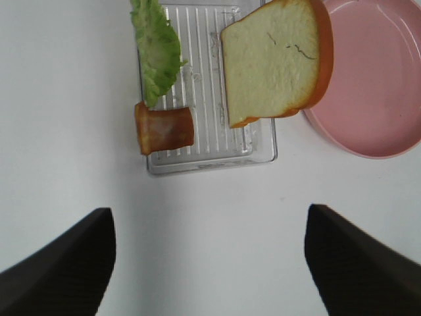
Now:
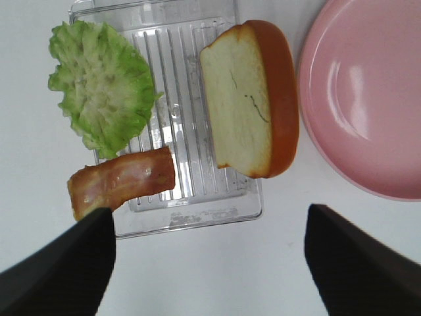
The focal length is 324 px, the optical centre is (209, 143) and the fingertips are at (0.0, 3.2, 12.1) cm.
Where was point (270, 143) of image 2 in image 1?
[315, 75]
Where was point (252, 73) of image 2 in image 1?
[299, 26]
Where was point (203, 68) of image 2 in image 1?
[226, 42]
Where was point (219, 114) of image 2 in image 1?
[243, 76]
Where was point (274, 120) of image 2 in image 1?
[320, 57]
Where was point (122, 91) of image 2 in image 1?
[156, 53]
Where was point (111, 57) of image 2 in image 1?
[150, 22]
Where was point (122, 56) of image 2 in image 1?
[159, 23]
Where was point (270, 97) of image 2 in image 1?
[319, 39]
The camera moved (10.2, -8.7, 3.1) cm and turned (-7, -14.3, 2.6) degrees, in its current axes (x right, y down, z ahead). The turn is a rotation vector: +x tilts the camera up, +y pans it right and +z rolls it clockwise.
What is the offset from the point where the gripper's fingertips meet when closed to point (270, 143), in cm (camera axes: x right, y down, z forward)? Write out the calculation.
Same point in image 1: (315, 75)
Lens distortion: small
Without the rotation = (315, 75) rotated by (7, 14.3, -2.6) degrees = (416, 13)
Shift in x = 416 - 270 = 146 px
Pixels from centre = 416 - 209 = 207 px
Depth = (focal length * move right - pixels from centre * move ahead) / shift = (324 * 10.2 - 207 * 3.1) / 146 = (3304.8 - 641.7) / 146 = 2663.1 / 146 = 18.2 cm
Right of the camera = (x - centre x) * depth / focal length = (270 - 209) * 18.2 / 324 = 3.4 cm
Down from the camera = (y - centre y) * depth / focal length = (143 - 143) * 18.2 / 324 = 0.0 cm
From the fingertips = (right, down, depth) - fingertips = (3.4, 0.0, 18.2) - (0.0, 3.2, 12.1) = (3.4, -3.2, 6.1) cm
Between the fingers? no
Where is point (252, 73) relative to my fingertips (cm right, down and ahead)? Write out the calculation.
Same point in image 1: (299, 26)
Lens distortion: small
Without the rotation = (299, 26) rotated by (7, 14.3, -2.6) degrees = (396, -45)
Shift in x = 396 - 252 = 144 px
Pixels from centre = 396 - 209 = 187 px
Depth = (focal length * move right - pixels from centre * move ahead) / shift = (324 * 10.2 - 187 * 3.1) / 144 = (3304.8 - 579.7) / 144 = 2725.1 / 144 = 18.9 cm
Right of the camera = (x - centre x) * depth / focal length = (252 - 209) * 18.9 / 324 = 2.5 cm
Down from the camera = (y - centre y) * depth / focal length = (73 - 143) * 18.9 / 324 = -4.1 cm
From the fingertips = (right, down, depth) - fingertips = (2.5, -4.1, 18.9) - (0.0, 3.2, 12.1) = (2.5, -7.3, 6.8) cm
Between the fingers? no
